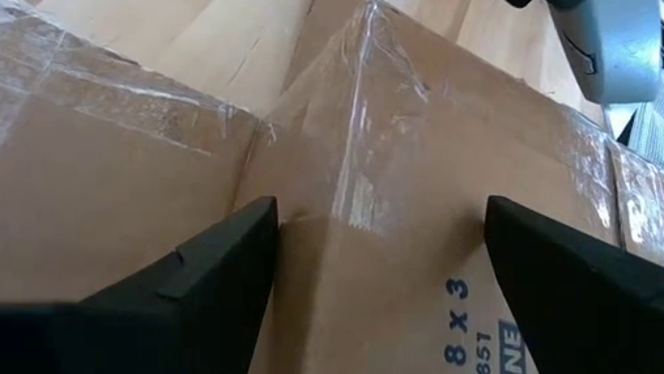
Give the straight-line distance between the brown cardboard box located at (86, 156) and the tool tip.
approximately 10.8 cm
